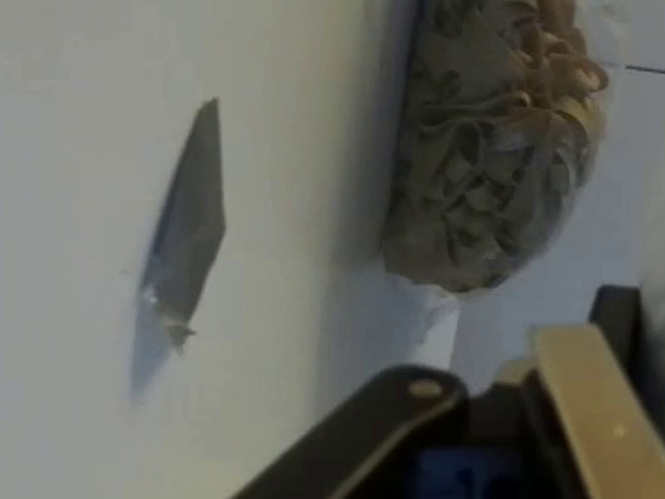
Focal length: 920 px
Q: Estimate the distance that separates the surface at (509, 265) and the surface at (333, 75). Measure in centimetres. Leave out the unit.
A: 16.6
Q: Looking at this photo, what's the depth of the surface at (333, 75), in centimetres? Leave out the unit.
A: 36.6
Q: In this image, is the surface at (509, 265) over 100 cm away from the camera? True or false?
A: false
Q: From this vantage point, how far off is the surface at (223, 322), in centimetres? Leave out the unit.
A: 31.6
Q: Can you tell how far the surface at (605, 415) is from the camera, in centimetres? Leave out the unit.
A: 10.7
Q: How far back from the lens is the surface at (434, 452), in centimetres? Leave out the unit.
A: 11.0
